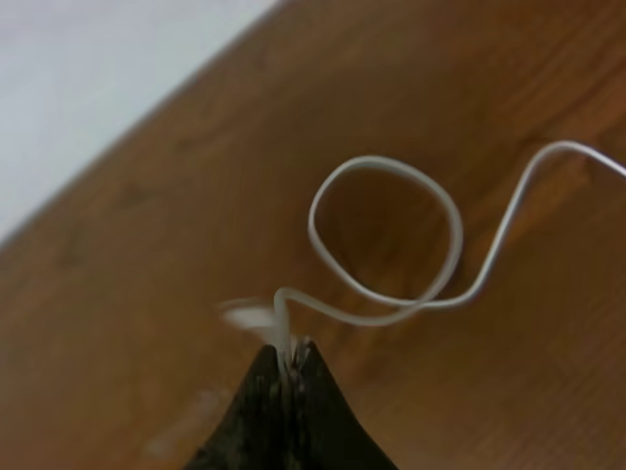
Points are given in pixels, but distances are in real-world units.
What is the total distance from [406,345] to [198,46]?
36.2cm

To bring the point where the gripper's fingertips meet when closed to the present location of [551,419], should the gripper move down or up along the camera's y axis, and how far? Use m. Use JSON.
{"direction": "down", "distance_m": 0.069}

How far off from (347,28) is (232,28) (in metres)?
0.127

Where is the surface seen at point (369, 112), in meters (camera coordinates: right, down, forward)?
(0.048, -0.104, 0.365)

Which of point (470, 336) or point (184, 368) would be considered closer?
point (470, 336)

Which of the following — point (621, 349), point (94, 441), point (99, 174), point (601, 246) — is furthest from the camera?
point (99, 174)

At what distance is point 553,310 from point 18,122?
1.536 ft

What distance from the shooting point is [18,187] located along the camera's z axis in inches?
16.78

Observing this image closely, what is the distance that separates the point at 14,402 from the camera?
1.202ft

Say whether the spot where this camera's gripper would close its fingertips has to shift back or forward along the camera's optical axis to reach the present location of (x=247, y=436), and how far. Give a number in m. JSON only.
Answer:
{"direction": "back", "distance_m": 0.036}

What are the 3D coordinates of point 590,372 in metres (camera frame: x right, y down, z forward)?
(0.155, 0.077, 0.250)

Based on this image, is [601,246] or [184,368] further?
[184,368]

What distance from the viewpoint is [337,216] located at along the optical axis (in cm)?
33.7

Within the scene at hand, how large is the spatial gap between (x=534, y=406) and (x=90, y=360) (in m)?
0.339

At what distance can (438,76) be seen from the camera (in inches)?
14.10

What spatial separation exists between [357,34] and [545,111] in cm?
18.2

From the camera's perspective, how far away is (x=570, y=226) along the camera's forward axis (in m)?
0.282

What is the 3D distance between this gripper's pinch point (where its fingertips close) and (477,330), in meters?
0.214

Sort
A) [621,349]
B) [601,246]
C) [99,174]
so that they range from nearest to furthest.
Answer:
[621,349], [601,246], [99,174]

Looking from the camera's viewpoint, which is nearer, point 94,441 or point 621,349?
point 621,349

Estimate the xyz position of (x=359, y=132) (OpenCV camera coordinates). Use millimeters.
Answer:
(38, -86, 361)

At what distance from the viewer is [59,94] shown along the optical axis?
38.6cm

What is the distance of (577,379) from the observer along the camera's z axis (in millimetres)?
250

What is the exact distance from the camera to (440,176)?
0.323 metres

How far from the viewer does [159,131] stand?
17.42 inches

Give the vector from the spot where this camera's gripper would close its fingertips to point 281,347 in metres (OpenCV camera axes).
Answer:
(-0.016, 0.048, 0.215)

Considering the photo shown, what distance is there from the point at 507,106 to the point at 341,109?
0.432ft
